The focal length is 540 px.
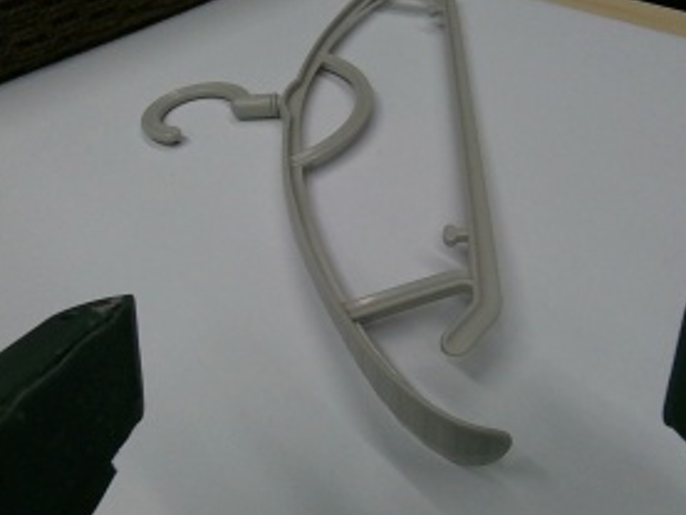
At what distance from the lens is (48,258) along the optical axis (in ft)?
0.801

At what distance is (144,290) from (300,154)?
3.99 inches

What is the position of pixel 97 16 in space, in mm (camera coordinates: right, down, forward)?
(-170, -167, 376)

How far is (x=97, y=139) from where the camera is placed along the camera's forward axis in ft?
1.005

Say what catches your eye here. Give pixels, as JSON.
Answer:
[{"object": "table hanger", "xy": [387, 209]}]

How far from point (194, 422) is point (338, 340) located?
0.192 feet

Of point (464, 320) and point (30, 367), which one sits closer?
point (30, 367)

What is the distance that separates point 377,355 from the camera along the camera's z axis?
0.189m

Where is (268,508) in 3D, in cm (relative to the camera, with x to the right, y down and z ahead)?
(-2.3, 7.7, 16.2)

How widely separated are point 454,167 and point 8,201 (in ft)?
0.742

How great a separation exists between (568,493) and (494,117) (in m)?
0.198

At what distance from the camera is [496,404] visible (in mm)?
180

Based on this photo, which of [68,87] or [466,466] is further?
[68,87]

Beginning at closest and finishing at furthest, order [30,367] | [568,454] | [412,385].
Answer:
[30,367]
[568,454]
[412,385]

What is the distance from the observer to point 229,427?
182mm

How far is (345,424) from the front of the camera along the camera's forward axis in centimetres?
17.9

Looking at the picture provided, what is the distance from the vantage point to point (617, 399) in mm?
177

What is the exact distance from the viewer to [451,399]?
18.3cm
